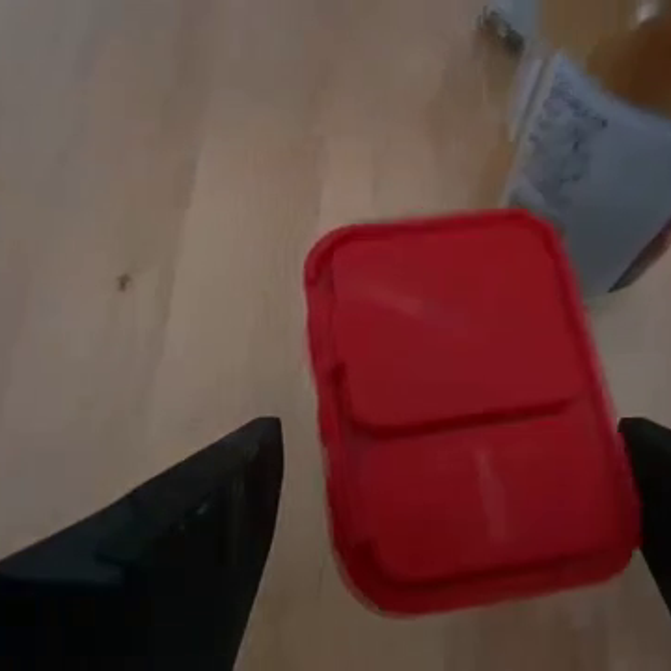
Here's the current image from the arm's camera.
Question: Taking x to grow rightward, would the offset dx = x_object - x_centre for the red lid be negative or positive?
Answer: positive

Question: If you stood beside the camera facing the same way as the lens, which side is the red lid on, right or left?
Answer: right

